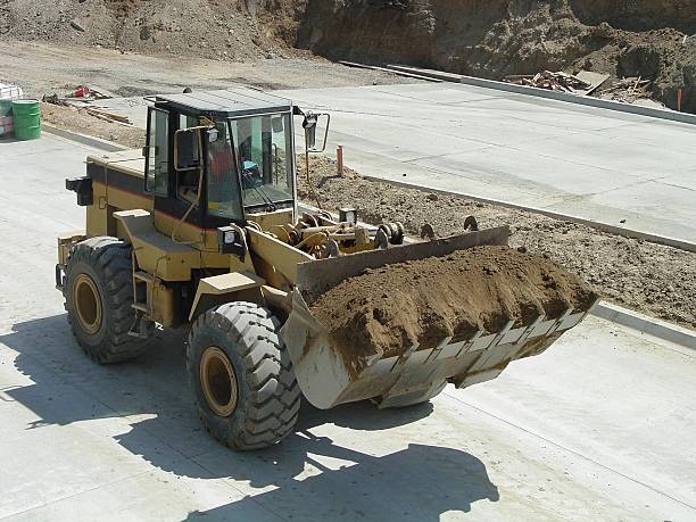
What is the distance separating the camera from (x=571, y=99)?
2927cm

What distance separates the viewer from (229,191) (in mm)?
9094

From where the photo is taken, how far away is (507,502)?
797 cm

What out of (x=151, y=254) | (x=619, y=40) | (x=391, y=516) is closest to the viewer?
(x=391, y=516)

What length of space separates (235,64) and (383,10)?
6.25 meters

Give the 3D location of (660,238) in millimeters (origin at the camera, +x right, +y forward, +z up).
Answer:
(4241, 14789, 309)

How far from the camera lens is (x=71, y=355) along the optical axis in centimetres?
1031

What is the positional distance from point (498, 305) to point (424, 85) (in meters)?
24.6

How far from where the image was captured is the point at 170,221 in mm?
9648

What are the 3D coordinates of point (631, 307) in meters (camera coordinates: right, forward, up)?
(3.22, 12.35, -0.53)

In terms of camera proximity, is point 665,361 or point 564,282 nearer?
point 564,282

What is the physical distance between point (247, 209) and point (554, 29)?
88.5 feet

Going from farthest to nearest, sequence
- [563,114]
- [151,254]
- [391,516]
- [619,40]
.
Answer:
[619,40]
[563,114]
[151,254]
[391,516]

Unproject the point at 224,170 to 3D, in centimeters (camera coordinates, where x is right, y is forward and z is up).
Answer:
(-102, 903, 75)

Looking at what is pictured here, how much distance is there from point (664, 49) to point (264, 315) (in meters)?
26.0

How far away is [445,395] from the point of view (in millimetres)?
9906

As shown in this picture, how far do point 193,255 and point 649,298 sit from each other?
227 inches

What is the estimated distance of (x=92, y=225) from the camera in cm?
1116

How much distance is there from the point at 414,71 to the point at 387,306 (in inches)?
1098

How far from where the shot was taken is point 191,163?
9070 mm

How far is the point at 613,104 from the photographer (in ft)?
92.2

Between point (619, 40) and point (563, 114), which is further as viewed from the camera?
point (619, 40)

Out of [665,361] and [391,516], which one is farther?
[665,361]
